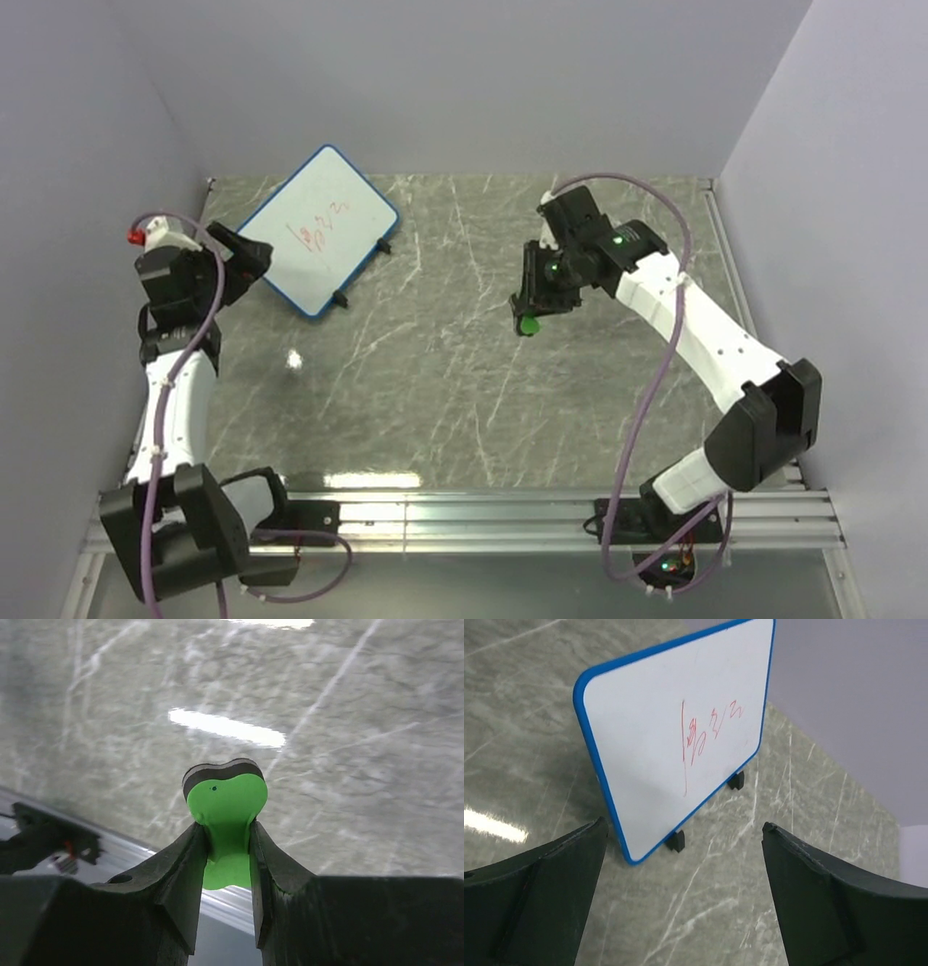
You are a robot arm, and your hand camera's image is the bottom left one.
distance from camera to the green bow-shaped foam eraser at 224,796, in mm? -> 126 mm
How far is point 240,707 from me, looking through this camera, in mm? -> 311 mm
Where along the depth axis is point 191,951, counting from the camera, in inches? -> 3.9 in
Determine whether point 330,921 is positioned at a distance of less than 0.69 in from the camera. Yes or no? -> No
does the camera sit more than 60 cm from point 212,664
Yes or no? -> No
